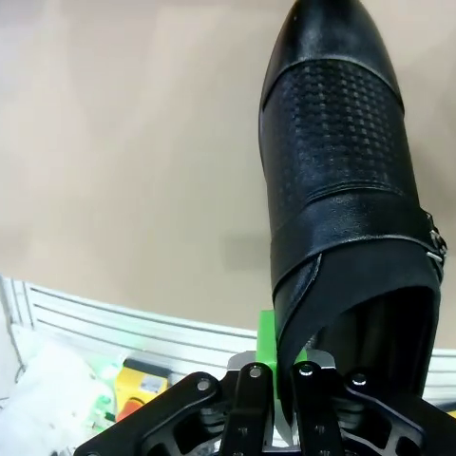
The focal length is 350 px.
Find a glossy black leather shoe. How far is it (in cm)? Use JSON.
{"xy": [357, 256], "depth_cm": 10.7}
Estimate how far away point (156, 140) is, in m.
0.234
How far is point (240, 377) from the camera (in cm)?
10.5
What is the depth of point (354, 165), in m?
0.123
